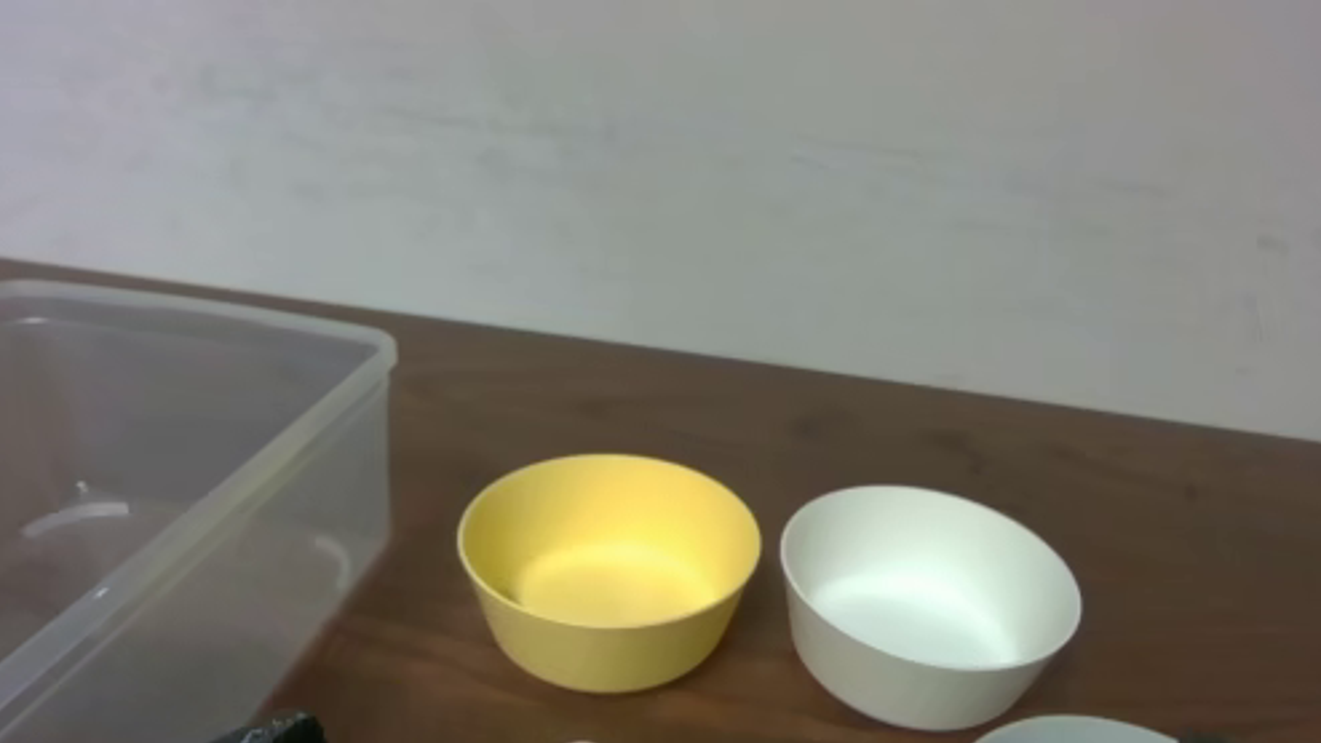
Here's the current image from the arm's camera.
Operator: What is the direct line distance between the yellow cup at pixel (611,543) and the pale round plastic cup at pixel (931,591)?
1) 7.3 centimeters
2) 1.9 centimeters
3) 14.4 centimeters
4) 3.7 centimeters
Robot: 3) 14.4 centimeters
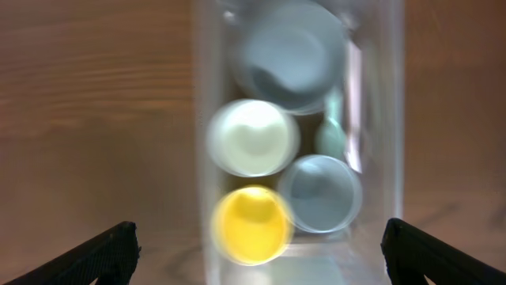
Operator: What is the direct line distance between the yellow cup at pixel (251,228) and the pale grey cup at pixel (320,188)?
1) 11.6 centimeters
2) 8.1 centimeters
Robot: 2) 8.1 centimeters
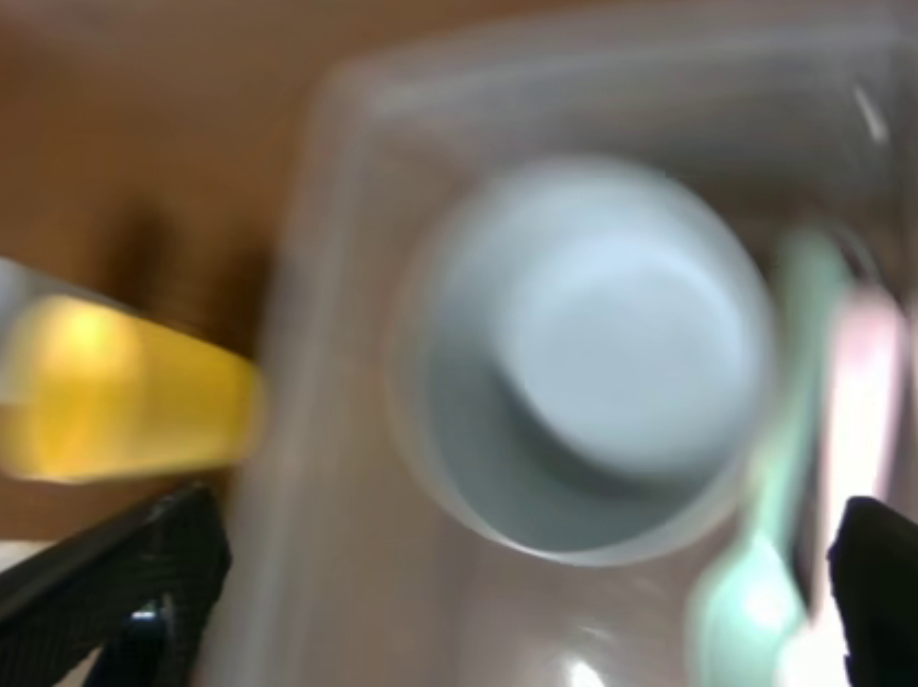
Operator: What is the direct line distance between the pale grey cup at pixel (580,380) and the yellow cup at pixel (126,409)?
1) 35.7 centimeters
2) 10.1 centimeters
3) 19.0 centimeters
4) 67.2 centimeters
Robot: 3) 19.0 centimeters
